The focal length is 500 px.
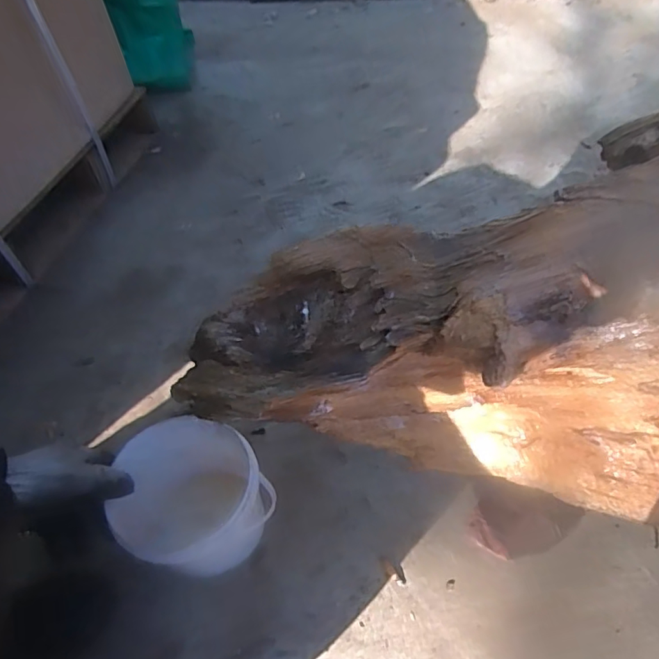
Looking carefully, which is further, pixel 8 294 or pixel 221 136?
pixel 221 136

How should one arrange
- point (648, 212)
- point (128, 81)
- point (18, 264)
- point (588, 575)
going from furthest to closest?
1. point (128, 81)
2. point (18, 264)
3. point (588, 575)
4. point (648, 212)

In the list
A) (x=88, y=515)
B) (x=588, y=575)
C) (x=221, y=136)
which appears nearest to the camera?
(x=88, y=515)

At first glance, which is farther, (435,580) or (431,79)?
(431,79)

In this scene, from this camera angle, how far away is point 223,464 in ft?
2.281

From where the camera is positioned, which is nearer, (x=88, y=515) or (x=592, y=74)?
(x=88, y=515)

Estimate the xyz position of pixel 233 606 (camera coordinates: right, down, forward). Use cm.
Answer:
(-11.5, 33.8, 59.9)

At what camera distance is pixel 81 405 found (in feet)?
2.653

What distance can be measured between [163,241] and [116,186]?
254 mm

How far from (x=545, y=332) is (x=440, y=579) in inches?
18.33

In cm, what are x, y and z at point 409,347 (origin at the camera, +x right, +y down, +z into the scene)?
(4.7, 1.1, 28.8)

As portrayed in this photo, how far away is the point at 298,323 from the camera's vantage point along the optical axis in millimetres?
320

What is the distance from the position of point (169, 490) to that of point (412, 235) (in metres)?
0.509

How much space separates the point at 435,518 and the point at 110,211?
3.092 ft

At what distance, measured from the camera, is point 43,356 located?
87.3cm

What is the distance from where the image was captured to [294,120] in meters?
1.318

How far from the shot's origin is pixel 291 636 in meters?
0.580

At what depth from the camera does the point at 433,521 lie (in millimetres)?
647

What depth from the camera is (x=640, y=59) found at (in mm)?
1396

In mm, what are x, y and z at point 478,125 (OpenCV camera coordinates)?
(385, -517, 1292)

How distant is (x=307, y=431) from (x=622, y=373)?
0.540 meters

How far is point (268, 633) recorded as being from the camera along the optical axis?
0.582 m

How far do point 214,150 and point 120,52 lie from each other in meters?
0.425
